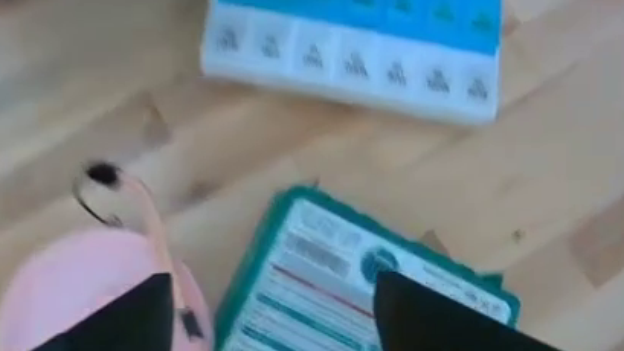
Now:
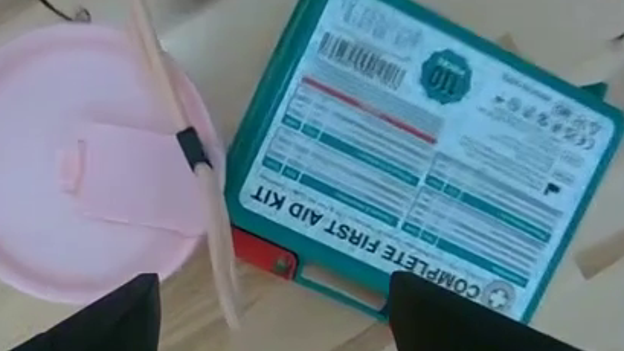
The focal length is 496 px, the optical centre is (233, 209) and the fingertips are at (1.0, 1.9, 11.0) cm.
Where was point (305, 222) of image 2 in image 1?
out of view
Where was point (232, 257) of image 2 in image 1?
out of view
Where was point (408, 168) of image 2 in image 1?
[353, 337]
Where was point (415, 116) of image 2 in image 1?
[358, 297]
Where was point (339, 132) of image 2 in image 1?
[300, 307]
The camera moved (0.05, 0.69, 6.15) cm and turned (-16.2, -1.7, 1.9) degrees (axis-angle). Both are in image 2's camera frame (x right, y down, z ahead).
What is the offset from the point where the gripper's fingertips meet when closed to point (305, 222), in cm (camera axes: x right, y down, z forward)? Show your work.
Match in image 1: out of view, so can't triangulate
Depth ≈ 20.2 cm
Right of the camera = (x − centre x) × depth / focal length = (305 − 233) × 20.2 / 496 = 2.9 cm
Down from the camera = (y − centre y) × depth / focal length = (222 − 209) × 20.2 / 496 = 0.5 cm
Offset = (right, down, depth) − fingertips = (2.9, 0.5, 20.2) − (1.0, 1.9, 11.0) = (1.9, -1.4, 9.2) cm
Between the fingers? no
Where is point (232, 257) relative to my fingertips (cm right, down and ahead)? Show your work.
Match in image 1: out of view, so can't triangulate
Depth ≈ 16.5 cm
Right of the camera = (x − centre x) × depth / focal length = (232 − 233) × 16.5 / 496 = 0.0 cm
Down from the camera = (y − centre y) × depth / focal length = (257 − 209) × 16.5 / 496 = 1.6 cm
Offset = (right, down, depth) − fingertips = (0.0, 1.6, 16.5) − (1.0, 1.9, 11.0) = (-1.0, -0.3, 5.5) cm
Between the fingers? no
